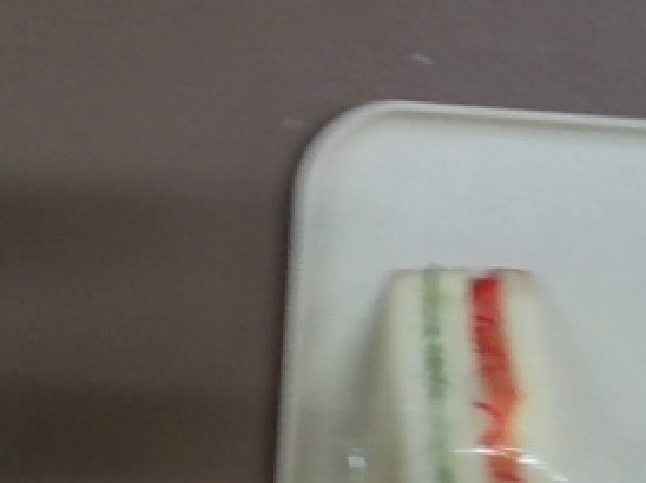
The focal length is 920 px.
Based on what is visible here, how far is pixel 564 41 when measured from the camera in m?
0.327

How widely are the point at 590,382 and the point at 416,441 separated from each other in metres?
0.083

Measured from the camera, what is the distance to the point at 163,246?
1.072 feet

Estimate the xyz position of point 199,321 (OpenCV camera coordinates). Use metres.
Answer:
(-0.045, 0.029, 0.331)

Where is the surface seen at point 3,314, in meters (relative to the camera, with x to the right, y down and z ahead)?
(-0.115, 0.026, 0.326)

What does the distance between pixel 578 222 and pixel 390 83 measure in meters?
0.085

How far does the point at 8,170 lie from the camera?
320mm

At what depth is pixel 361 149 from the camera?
0.325 meters

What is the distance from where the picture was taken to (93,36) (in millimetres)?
317

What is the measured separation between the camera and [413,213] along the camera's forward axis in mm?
329

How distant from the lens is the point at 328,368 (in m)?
0.333

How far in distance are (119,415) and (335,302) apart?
90 millimetres

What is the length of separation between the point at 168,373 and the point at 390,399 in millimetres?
81

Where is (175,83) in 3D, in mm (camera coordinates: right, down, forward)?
(-52, -55, 320)

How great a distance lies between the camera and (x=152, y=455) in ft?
1.100

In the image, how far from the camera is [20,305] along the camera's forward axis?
32.6 cm

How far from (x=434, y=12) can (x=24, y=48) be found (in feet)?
0.470

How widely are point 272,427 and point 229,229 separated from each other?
0.075 metres
